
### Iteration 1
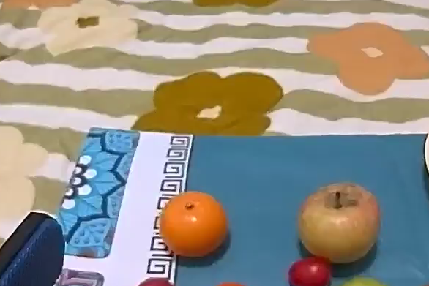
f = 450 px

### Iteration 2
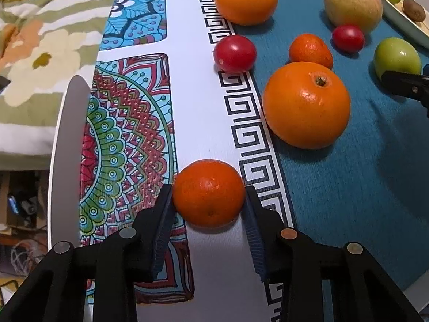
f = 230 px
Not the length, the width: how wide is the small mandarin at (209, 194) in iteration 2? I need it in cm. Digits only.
3.6

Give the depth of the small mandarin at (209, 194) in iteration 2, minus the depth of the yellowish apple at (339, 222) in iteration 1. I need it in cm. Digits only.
-25.1

